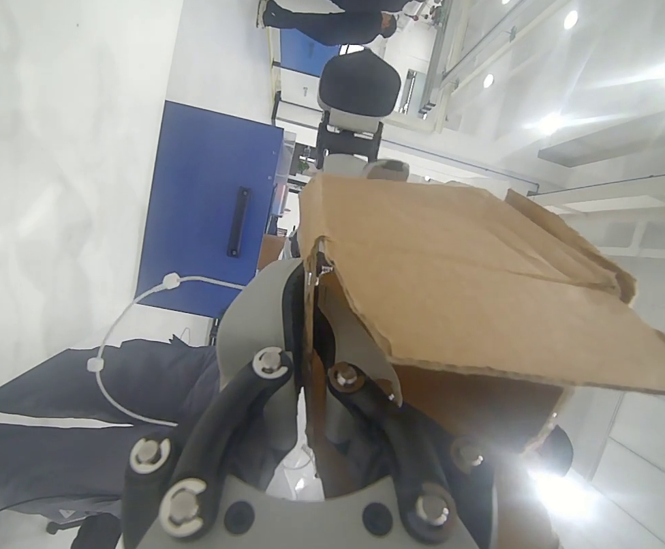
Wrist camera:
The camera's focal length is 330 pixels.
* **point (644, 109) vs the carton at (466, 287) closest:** the carton at (466, 287)
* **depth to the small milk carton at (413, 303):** small milk carton not visible
